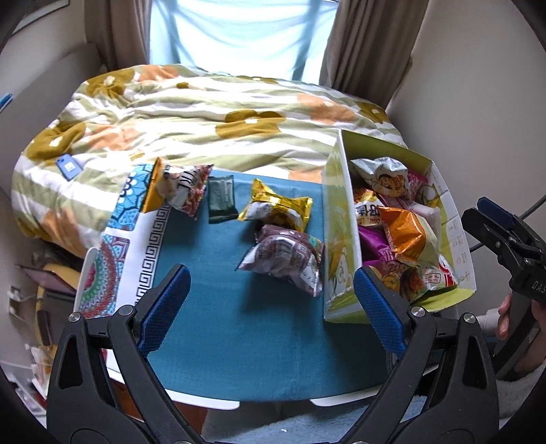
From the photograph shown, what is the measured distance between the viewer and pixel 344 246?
0.252 m

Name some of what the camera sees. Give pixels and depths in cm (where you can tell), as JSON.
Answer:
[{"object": "purple packet", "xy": [287, 260], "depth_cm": 27.6}, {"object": "small blue card", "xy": [69, 166]}, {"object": "yellow-green box", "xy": [338, 239], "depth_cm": 28.0}, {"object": "dark green sachet", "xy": [222, 198], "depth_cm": 36.9}, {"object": "gold packet", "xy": [278, 208], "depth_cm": 32.8}, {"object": "striped packet", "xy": [181, 191], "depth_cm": 30.3}]

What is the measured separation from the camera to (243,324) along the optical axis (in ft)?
0.871

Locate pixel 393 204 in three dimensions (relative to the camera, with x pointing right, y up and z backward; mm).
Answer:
(215, 8, -331)

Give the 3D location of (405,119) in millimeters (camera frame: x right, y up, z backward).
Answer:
(836, 567, -1047)

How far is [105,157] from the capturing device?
0.594 metres

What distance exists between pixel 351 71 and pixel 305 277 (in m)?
1.365

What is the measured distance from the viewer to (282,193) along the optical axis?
0.407 m

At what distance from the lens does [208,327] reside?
0.255m

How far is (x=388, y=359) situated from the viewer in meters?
0.246

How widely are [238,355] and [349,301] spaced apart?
170 mm

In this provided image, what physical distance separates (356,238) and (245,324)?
191 millimetres

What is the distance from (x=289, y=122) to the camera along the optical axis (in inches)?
32.28

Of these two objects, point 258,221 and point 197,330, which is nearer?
point 197,330

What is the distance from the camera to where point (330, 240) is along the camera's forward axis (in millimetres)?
318

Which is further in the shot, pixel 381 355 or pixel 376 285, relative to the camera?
pixel 381 355

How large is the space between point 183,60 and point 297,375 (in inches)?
67.17
